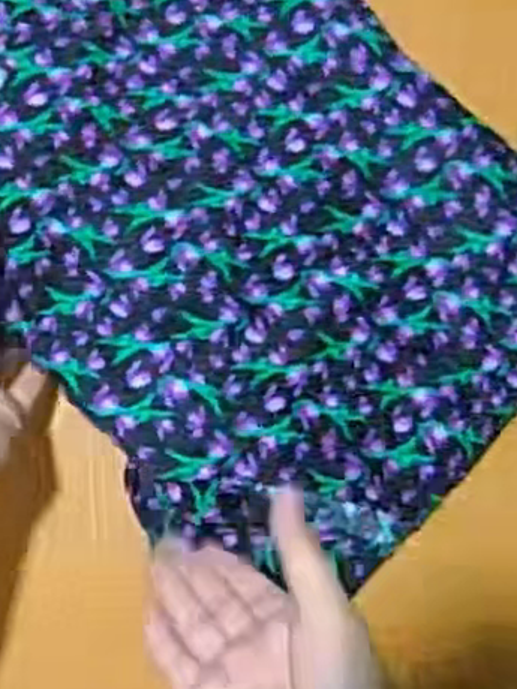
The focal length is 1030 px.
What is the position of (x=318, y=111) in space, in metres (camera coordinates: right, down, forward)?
(0.029, -0.113, 0.495)

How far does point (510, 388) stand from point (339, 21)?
195mm

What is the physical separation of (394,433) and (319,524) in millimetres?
56

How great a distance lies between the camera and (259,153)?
0.486 meters

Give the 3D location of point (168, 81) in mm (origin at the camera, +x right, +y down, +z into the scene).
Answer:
(-43, -127, 489)

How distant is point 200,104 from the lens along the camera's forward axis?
488mm

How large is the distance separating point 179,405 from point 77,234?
0.089 meters

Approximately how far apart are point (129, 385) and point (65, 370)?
0.096ft

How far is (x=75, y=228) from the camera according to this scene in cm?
45.6

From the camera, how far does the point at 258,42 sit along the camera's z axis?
500 millimetres

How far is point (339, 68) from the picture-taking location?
498mm

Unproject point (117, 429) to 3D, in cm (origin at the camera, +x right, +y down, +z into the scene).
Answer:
(-6.2, 3.7, 45.0)

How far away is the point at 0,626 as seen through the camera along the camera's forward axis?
0.493 metres

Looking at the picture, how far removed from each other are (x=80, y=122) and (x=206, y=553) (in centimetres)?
20.7

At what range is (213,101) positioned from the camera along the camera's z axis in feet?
1.604

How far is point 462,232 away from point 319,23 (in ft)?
0.409

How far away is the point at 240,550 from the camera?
47.0cm

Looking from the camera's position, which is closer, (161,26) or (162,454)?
(162,454)

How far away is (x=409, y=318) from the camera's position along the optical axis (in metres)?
0.485

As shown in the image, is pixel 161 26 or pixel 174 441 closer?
pixel 174 441
